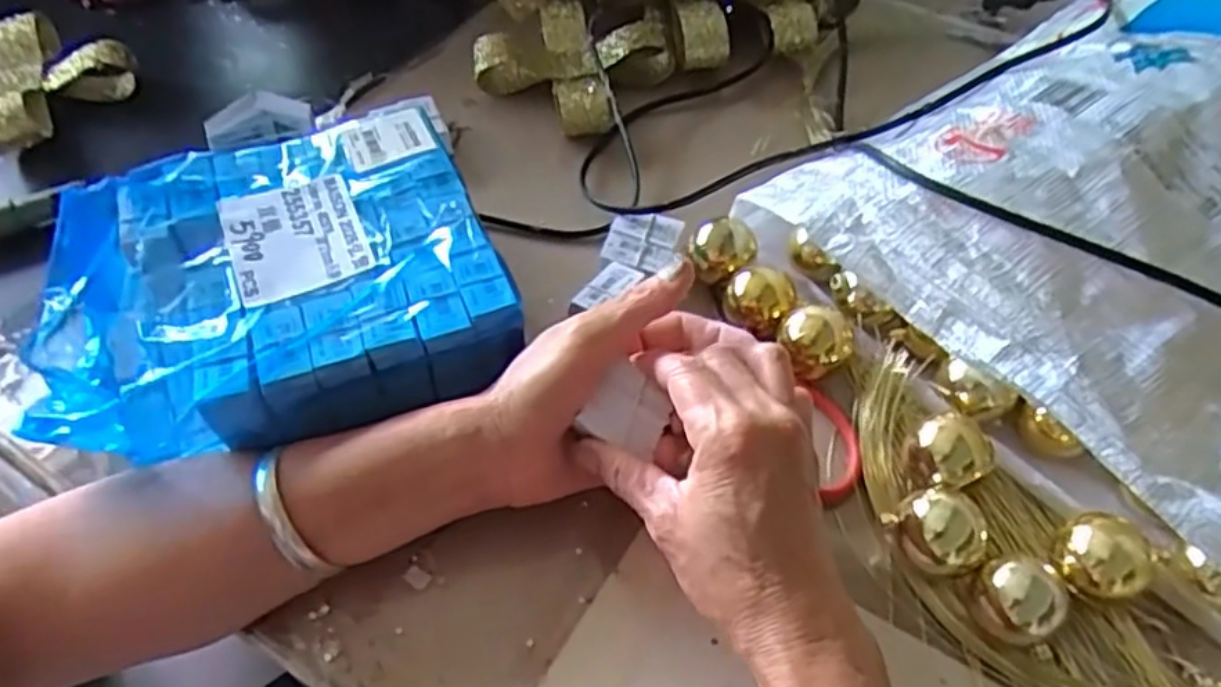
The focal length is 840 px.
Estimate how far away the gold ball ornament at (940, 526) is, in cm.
36.5
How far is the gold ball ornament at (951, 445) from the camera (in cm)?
38.3
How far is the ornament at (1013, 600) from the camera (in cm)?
34.8
